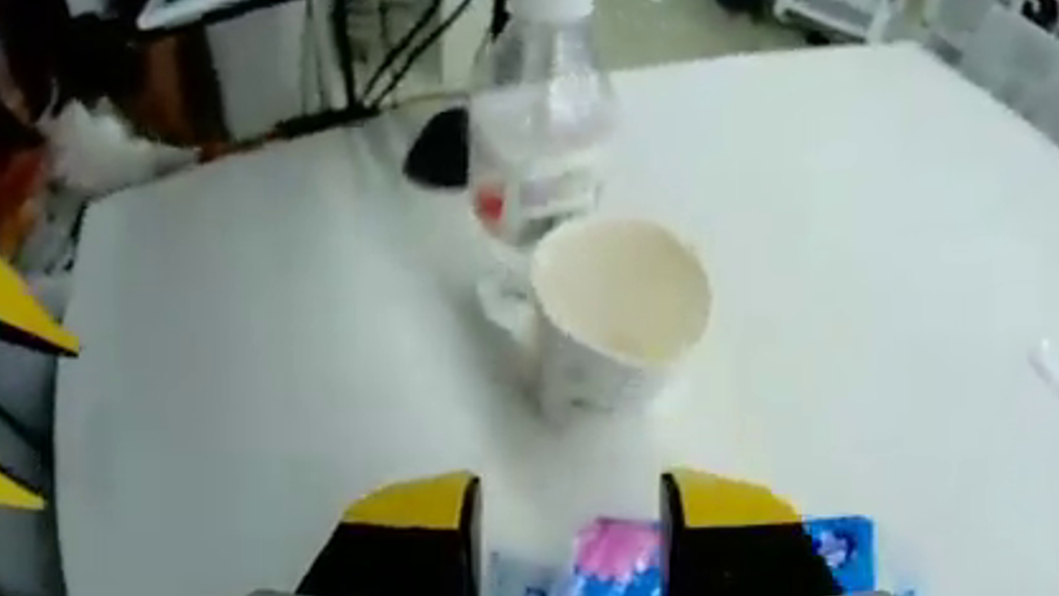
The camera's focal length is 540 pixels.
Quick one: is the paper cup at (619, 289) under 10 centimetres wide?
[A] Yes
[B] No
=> A
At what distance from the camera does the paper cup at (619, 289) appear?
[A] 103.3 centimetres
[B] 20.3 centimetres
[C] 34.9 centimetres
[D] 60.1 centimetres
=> B
